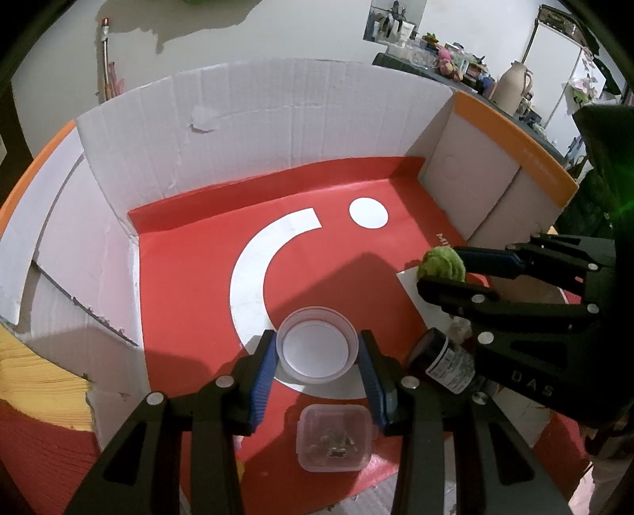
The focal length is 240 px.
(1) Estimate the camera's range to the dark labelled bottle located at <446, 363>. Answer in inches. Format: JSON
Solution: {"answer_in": 4.1}
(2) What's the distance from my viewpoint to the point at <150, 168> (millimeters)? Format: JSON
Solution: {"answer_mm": 115}
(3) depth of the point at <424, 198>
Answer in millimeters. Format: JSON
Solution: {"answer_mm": 206}
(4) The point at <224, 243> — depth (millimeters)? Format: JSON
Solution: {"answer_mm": 157}
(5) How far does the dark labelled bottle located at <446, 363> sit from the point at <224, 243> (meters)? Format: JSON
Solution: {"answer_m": 0.154}
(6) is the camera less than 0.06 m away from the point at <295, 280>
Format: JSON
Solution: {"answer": false}
